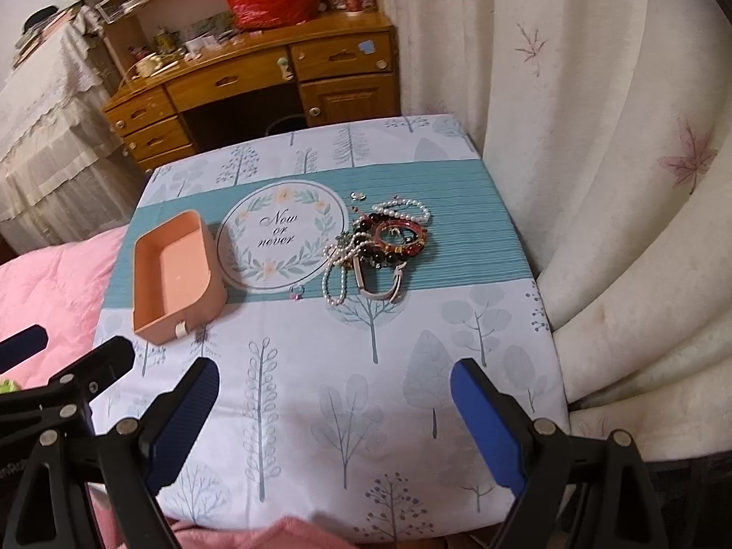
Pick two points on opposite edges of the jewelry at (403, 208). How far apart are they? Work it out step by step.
Real span ≈ 7.4 cm
Endpoints: (379, 203), (430, 214)
Span in pixels = √((430 − 379)² + (214 − 203)²) = 52 px
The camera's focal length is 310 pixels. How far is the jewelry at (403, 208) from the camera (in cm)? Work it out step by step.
Distance from the camera = focal length × real span / span in pixels = 310 × 7.4 / 52 = 44.1 cm
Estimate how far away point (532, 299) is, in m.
0.329
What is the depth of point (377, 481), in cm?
26.3
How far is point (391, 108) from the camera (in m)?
1.036
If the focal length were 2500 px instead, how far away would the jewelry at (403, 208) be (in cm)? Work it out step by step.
Distance from the camera = focal length × real span / span in pixels = 2500 × 7.4 / 52 = 355.8 cm
